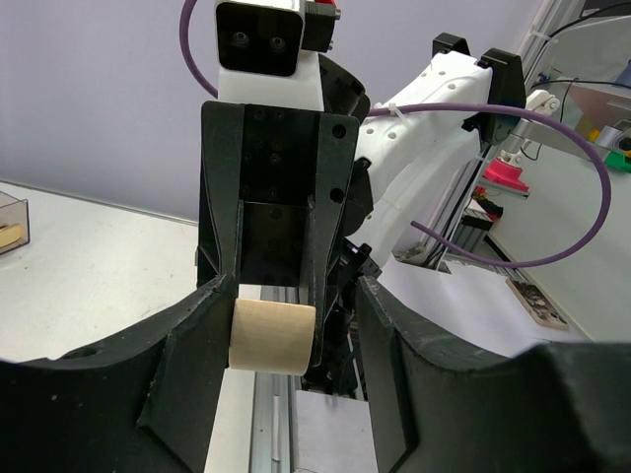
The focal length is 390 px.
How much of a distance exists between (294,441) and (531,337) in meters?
0.524

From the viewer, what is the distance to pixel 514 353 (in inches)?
25.32

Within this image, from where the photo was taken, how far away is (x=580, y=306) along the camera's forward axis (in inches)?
91.05

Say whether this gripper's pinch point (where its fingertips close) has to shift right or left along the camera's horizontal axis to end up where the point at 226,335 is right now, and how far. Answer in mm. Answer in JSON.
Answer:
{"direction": "left", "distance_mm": 23}

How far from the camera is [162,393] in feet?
0.258

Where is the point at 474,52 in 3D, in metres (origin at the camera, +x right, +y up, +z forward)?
(0.276, 0.311, 0.636)

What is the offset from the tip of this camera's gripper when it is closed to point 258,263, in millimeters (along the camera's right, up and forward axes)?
(-23, 3, 75)

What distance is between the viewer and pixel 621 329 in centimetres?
205.1

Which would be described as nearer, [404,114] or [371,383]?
[371,383]

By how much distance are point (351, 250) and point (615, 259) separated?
241.9 centimetres

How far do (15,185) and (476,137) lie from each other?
712 millimetres

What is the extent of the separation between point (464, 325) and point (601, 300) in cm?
208.4

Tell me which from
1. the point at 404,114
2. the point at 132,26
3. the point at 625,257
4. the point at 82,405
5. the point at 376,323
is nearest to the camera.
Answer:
the point at 82,405

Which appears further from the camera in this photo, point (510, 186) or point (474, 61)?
point (510, 186)

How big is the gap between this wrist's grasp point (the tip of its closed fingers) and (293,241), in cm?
7.5

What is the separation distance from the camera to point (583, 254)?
93.63 inches

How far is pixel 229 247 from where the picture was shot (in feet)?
0.563

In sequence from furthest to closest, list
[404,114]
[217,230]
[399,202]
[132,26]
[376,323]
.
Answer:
[132,26] > [399,202] > [404,114] > [217,230] > [376,323]

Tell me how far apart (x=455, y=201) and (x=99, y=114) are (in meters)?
0.654

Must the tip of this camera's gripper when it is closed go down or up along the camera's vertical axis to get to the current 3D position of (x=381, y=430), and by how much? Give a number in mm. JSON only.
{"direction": "down", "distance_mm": 32}

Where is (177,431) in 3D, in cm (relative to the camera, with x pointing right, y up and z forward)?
(-3.0, -4.4, 8.8)

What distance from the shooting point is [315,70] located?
21.2cm

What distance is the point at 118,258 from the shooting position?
54.9 cm

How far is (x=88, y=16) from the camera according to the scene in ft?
1.890

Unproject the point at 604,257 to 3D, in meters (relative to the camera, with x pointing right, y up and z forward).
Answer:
(1.734, -0.101, 2.236)

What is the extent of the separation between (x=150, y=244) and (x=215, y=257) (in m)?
0.440

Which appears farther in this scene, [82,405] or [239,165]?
[239,165]
